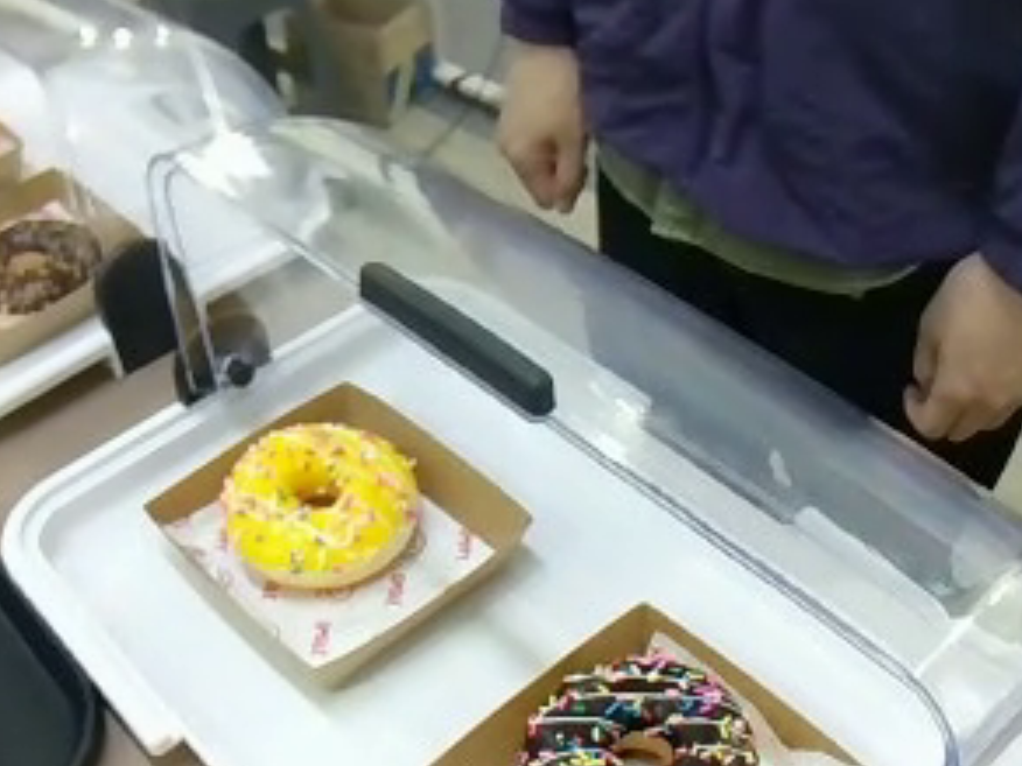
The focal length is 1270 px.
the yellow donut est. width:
9.1 centimeters.
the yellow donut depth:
61.0 centimeters.
